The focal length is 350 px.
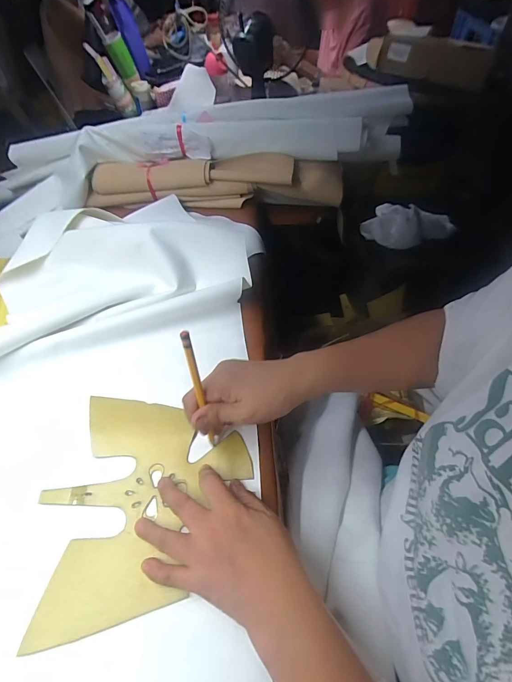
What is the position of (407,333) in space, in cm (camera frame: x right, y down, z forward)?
(16.5, -0.8, 38.2)

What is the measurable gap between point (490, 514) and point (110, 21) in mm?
1595

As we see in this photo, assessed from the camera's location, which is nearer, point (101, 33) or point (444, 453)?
point (444, 453)

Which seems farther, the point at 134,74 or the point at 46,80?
the point at 46,80

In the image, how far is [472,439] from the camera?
237 mm

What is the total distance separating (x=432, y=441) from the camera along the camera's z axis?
0.273 m

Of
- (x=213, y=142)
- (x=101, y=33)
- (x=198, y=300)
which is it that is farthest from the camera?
(x=101, y=33)

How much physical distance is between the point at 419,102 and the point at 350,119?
173mm

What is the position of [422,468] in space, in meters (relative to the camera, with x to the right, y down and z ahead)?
(0.129, 0.100, 0.270)

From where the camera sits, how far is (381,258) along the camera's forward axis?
3.236ft

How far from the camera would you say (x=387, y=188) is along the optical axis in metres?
0.906

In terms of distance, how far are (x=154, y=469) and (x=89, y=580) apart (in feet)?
0.352

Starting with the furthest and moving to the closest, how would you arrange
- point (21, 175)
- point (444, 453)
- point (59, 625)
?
point (21, 175) → point (59, 625) → point (444, 453)

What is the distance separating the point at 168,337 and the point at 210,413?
0.189 m

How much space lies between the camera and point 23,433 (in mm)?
434

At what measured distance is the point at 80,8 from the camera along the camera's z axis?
3.803 ft

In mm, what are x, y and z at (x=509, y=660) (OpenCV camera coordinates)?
(133, 168, 182)

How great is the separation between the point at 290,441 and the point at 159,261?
343mm

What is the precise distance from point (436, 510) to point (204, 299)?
372 millimetres

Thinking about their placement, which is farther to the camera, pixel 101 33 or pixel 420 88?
pixel 101 33

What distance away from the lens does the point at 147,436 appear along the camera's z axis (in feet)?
1.303

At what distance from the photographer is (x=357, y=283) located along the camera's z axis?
1029 mm

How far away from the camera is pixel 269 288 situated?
3.297 feet
